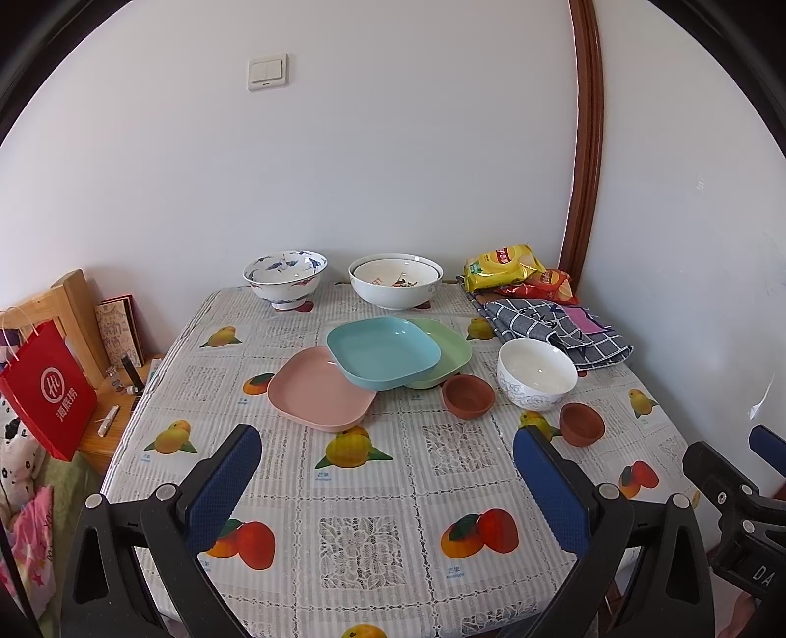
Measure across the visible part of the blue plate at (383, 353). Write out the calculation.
Real size ~ 14.2 cm
Edges: (336, 362), (436, 343)
Apparent size = sqrt((436 - 336)**2 + (362 - 343)**2) = 102 px
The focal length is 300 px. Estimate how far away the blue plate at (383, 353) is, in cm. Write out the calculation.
Depth = focal length * real size / apparent size = 300 * 14.2 / 102 = 41.8 cm
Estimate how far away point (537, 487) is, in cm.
8.5
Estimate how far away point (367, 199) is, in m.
0.638
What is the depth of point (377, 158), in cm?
58.9
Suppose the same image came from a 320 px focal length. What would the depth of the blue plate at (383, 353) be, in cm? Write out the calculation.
Depth = focal length * real size / apparent size = 320 * 14.2 / 102 = 44.5 cm
